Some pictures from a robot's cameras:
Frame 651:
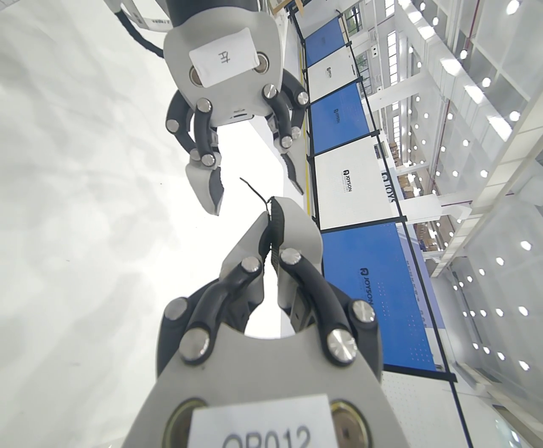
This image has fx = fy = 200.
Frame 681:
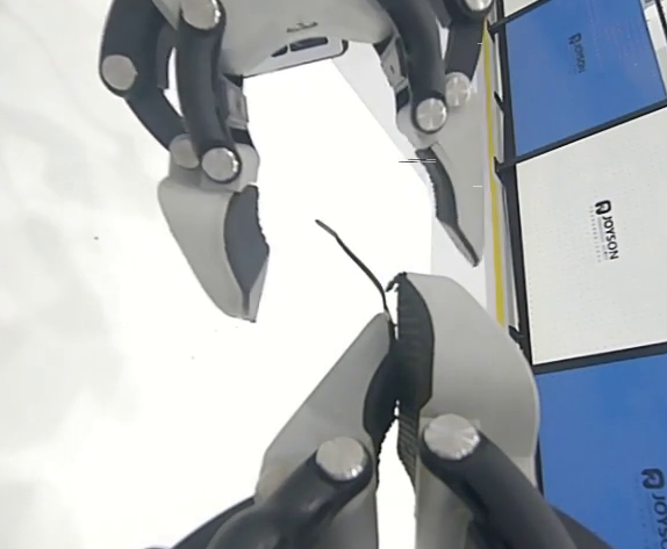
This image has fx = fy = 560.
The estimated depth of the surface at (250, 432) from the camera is 14.3 in.
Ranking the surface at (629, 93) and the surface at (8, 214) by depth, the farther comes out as the surface at (629, 93).
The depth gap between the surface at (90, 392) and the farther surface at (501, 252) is 97.5 in.
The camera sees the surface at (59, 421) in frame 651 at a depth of 6.3 in.
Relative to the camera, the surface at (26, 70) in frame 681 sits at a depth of 12.3 in.
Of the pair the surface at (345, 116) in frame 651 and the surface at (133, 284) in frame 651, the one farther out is the surface at (345, 116) in frame 651.
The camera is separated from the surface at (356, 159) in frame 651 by 105.2 in.
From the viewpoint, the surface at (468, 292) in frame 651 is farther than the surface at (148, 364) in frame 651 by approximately 227.6 in.
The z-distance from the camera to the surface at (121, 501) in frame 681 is 11.1 in.
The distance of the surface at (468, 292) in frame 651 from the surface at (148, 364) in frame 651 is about 348.3 in.
